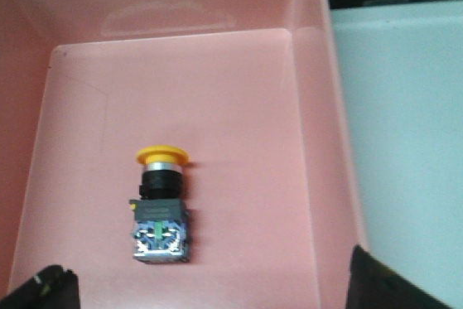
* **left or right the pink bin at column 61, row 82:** Left
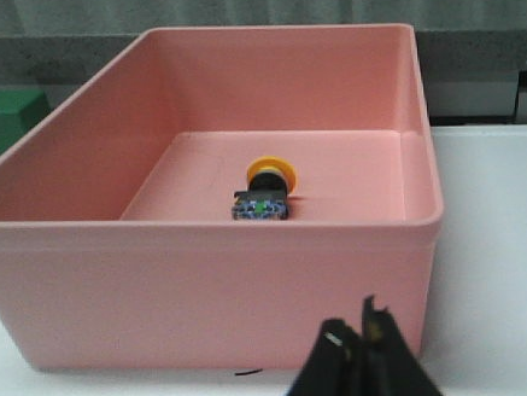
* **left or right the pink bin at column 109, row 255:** Left
